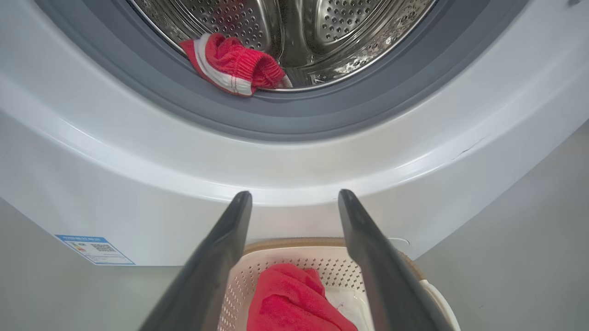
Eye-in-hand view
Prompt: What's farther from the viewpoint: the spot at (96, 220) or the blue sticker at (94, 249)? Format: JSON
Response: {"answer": "blue sticker at (94, 249)"}

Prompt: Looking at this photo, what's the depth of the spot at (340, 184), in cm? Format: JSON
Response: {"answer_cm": 26.4}

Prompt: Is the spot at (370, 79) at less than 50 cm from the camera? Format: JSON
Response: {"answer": true}

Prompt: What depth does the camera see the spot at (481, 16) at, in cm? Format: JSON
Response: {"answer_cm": 14.2}

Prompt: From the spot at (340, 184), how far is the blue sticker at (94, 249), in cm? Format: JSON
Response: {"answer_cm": 39.7}

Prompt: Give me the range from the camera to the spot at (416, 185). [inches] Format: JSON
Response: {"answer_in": 9.9}

